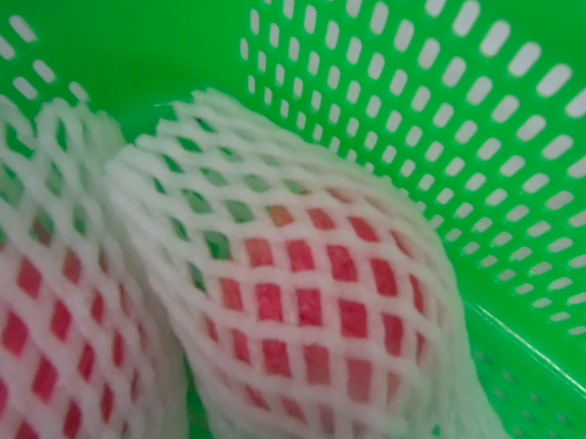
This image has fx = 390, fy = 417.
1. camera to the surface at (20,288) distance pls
8.1 cm.
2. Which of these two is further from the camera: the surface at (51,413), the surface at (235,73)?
The surface at (235,73).
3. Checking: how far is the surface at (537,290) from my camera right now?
11.9 cm.
